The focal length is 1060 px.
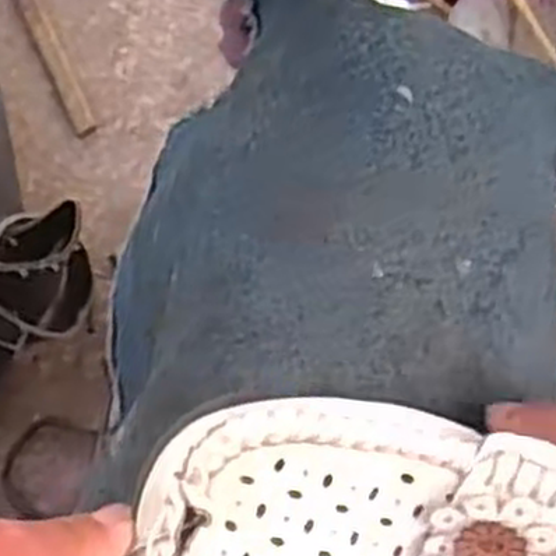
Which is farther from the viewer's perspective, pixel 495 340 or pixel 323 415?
pixel 495 340

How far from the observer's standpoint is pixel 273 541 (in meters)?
0.271

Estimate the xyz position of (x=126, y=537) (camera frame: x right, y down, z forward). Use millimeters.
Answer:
(-37, 64, 263)

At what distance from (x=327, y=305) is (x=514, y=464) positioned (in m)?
0.068

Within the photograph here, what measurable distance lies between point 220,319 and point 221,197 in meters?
0.045

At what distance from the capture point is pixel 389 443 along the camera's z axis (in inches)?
10.56

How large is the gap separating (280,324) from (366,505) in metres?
0.057

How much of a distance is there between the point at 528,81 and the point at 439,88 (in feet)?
0.122

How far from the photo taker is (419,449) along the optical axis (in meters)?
0.269

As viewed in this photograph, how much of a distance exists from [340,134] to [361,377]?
7.0 centimetres

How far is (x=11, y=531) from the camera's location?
242mm

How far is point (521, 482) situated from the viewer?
26.9cm

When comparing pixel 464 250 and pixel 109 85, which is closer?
pixel 464 250

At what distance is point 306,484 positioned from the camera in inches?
10.59

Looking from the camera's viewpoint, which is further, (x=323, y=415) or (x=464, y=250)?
(x=464, y=250)

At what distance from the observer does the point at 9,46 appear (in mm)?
792

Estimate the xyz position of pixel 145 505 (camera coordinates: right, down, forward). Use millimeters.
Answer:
(-33, 56, 266)

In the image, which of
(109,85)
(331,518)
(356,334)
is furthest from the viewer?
(109,85)

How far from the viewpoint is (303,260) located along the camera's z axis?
30.1cm

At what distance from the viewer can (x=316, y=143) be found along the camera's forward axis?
1.009 feet

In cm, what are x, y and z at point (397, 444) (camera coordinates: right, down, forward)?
(3.0, 4.2, 26.9)

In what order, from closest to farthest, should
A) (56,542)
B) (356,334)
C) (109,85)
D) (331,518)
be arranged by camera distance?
(56,542) → (331,518) → (356,334) → (109,85)

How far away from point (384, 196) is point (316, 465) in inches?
3.19
